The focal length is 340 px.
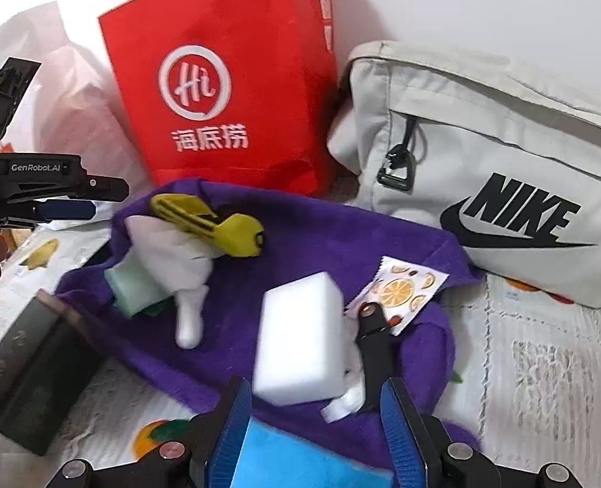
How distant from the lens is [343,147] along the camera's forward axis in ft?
1.067

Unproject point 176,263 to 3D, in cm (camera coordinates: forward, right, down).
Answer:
(26.6, -10.2, 1.3)

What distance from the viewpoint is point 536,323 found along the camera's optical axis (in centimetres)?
23.1

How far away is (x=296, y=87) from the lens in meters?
0.291

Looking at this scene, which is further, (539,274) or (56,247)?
(56,247)

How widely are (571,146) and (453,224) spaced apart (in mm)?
127

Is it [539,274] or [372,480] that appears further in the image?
[539,274]

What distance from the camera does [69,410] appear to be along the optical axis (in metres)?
0.212

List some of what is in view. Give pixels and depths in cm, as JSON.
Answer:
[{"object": "white sponge", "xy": [300, 337], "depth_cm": 19.9}]

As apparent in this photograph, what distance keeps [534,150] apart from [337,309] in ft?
0.645

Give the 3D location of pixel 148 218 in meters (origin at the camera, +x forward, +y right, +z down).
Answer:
(0.286, -0.136, -0.026)

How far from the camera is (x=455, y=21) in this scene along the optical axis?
0.967ft

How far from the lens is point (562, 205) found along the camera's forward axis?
0.684 feet

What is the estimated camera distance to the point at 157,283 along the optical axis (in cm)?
28.0

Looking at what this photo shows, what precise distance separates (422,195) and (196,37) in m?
0.256

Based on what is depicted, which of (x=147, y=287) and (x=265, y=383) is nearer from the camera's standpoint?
(x=265, y=383)

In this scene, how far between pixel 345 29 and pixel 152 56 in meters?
0.215

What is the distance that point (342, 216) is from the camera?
314 millimetres
